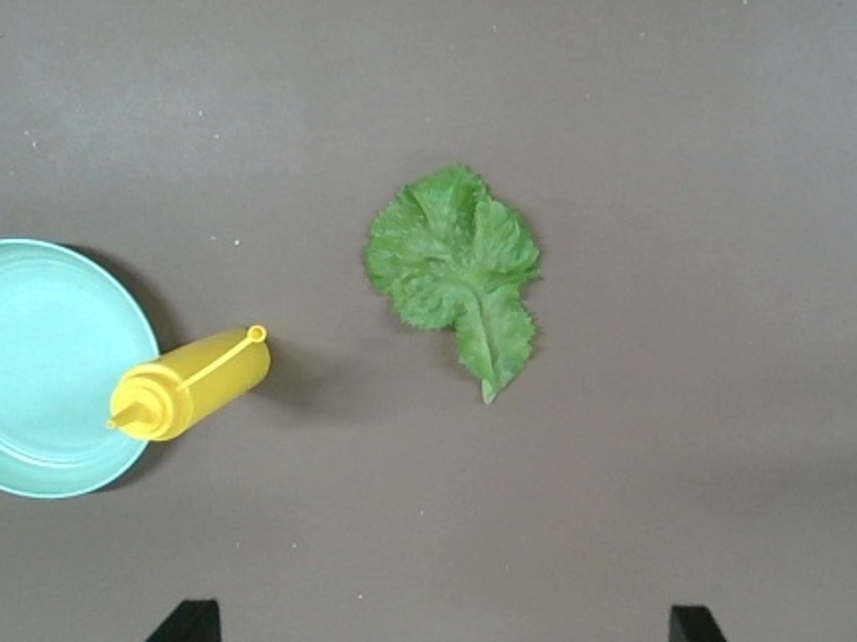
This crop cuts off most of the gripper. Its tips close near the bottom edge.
[request] The lettuce leaf sideways from the fingers: how far, in inches? Use signs: + is left.
[reply] +0.9
[request] For this image, determine the depth of the lettuce leaf. (in inches)
[reply] 21.6
[request] Is moving up or moving down in the wrist cam view what aims the gripper at the lettuce leaf?
[reply] up
